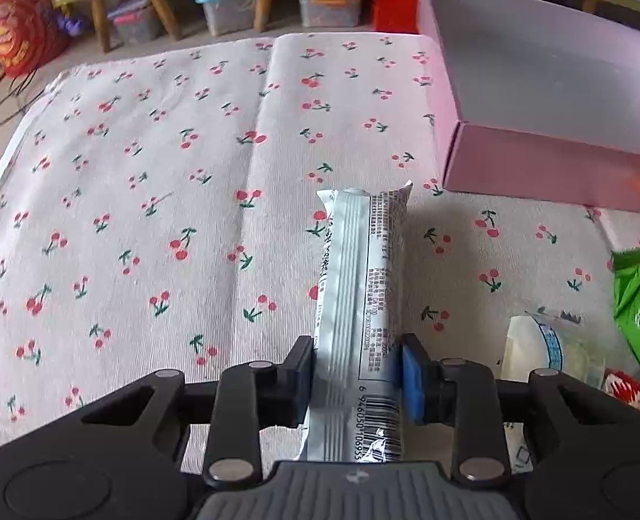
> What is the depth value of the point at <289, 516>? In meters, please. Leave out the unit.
0.051
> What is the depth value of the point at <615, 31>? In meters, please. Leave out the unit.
0.276
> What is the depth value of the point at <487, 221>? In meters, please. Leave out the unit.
0.202
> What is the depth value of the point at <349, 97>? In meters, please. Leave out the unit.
0.260
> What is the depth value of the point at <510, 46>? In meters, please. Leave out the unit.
0.299
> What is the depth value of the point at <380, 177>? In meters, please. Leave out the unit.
0.221
